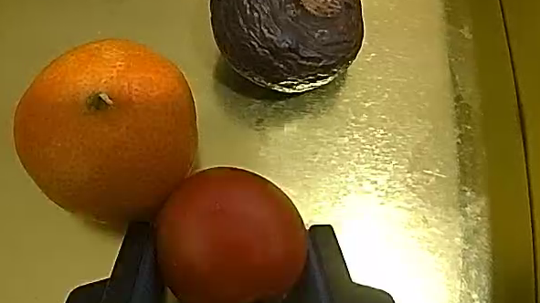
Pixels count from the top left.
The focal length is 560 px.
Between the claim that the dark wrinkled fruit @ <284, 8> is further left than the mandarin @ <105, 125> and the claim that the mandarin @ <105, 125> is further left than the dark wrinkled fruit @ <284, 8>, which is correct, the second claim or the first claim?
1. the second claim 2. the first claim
1
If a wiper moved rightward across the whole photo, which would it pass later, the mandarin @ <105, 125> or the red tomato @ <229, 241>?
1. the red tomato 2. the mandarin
1
